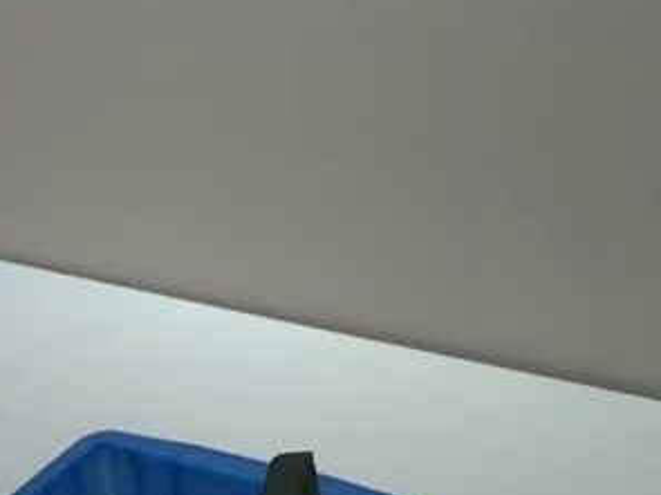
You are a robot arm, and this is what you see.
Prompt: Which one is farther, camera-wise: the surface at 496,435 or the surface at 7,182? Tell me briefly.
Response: I think the surface at 7,182.

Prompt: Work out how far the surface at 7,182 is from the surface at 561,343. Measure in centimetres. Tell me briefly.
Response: It's about 49.9cm.

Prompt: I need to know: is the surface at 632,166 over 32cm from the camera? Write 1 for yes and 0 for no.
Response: 1

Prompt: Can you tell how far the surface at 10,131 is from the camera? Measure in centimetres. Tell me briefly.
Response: I'd say 79.0cm.

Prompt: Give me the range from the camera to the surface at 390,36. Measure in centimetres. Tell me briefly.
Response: Somewhere near 58.7cm.

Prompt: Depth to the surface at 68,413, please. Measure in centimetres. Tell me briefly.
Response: The camera is 61.8cm from the surface at 68,413.

